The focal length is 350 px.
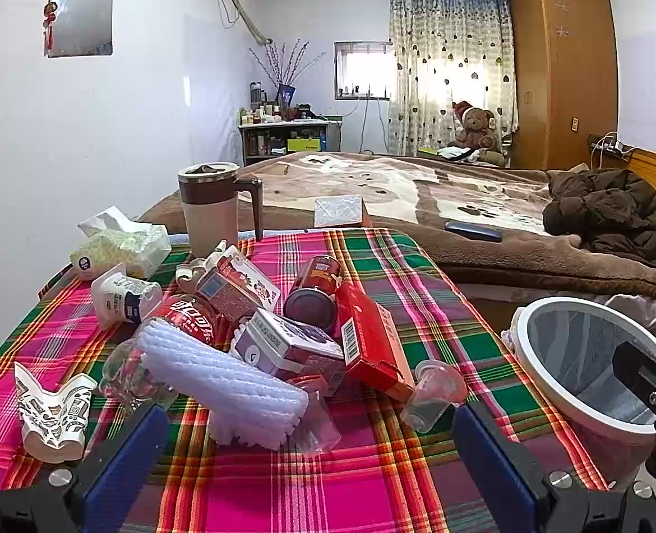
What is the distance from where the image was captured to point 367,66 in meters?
2.457

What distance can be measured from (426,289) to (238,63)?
2.556 meters

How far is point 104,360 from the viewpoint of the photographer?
274 mm

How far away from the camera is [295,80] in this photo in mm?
2585

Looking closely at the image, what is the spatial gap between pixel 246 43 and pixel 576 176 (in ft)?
8.189

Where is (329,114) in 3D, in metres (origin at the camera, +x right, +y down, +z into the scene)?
(0.029, -1.255, 2.651)

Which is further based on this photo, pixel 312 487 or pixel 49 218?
pixel 49 218

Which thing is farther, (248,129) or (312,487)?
(248,129)

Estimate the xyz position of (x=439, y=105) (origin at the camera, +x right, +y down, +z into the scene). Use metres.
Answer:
(0.868, -1.262, 2.387)

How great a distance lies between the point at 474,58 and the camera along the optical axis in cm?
215.9

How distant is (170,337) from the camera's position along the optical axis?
19.6 cm

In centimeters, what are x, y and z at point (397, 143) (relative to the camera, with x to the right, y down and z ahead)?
(55.0, -97.1, 257.1)

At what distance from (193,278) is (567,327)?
0.478 meters

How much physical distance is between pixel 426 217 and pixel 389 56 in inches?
84.47

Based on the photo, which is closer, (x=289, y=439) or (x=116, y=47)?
(x=289, y=439)

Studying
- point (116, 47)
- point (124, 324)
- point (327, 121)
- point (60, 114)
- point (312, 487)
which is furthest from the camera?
point (327, 121)

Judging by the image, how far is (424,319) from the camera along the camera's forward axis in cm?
34.1

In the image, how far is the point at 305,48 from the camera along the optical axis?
2.456 metres

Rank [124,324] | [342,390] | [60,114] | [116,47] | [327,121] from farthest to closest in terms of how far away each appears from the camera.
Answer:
1. [327,121]
2. [116,47]
3. [60,114]
4. [124,324]
5. [342,390]

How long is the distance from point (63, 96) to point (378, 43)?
225.8cm

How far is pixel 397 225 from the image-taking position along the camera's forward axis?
0.770 meters

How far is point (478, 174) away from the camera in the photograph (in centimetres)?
162.3

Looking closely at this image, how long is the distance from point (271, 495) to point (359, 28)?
2988 mm
